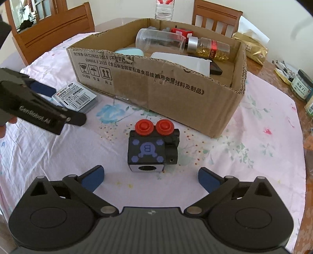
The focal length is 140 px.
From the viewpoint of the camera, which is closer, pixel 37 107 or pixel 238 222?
pixel 238 222

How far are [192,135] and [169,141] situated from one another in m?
0.046

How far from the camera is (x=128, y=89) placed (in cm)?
17.6

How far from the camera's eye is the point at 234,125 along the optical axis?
184 mm

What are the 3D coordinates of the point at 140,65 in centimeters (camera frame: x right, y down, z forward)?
(-1.1, -7.0, 13.8)

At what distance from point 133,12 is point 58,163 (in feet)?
4.926

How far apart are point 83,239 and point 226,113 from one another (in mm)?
144

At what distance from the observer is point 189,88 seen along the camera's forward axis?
5.13 inches

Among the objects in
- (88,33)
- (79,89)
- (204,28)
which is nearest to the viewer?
(79,89)

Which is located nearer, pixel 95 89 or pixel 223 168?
pixel 223 168

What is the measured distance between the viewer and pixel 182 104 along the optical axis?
0.495 feet

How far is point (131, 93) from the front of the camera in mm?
180

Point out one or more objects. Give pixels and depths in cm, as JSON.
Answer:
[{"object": "gold bag", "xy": [252, 46], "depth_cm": 30.5}, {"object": "box", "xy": [157, 92], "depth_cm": 15.6}]

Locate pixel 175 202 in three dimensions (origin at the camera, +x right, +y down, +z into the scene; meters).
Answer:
(0.023, 0.067, 0.131)

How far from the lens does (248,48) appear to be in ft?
1.042

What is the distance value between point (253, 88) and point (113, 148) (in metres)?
0.294

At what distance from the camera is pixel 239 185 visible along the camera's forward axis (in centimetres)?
7.6

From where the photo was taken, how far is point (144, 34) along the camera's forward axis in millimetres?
227
